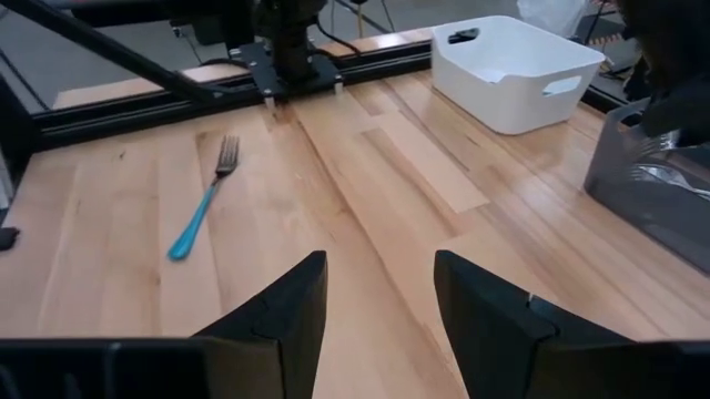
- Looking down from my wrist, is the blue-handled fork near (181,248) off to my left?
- Yes.
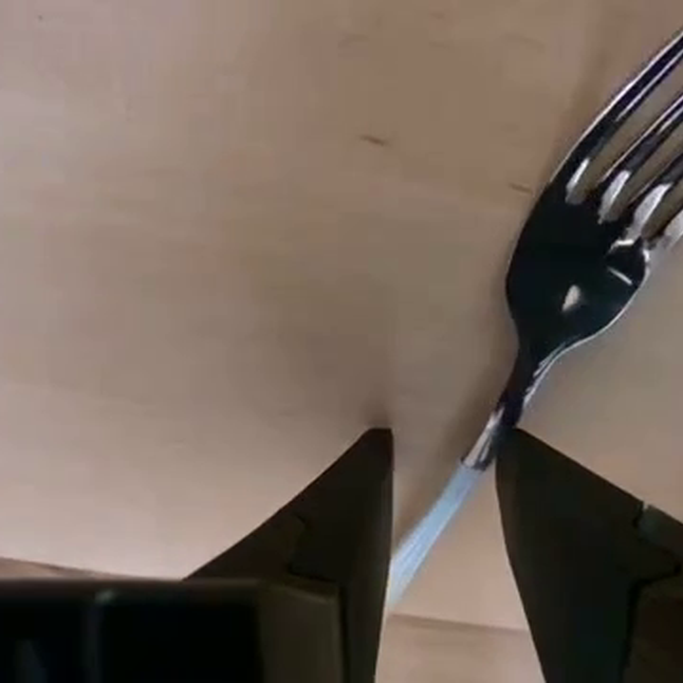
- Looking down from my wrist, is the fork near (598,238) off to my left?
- No.
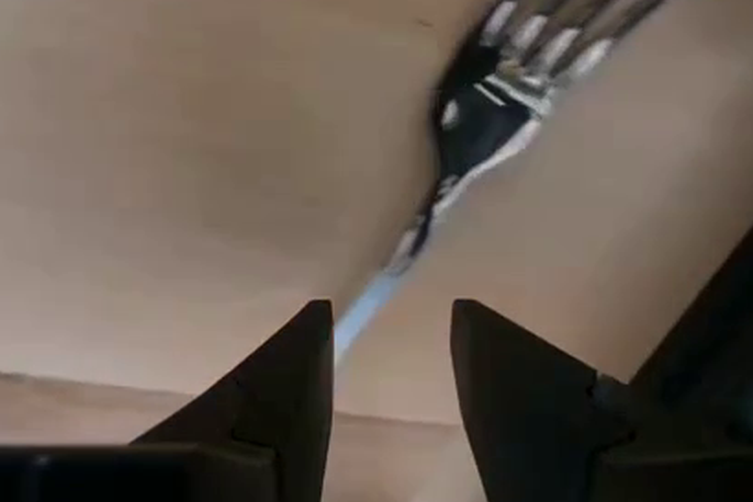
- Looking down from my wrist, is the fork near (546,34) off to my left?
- No.
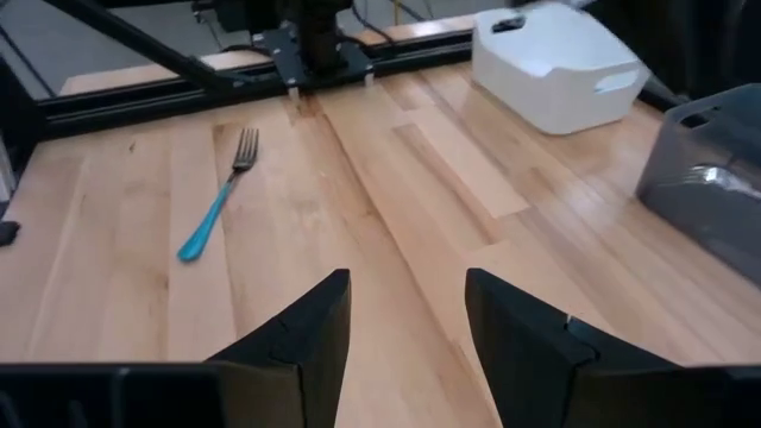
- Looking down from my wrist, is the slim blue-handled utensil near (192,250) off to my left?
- Yes.
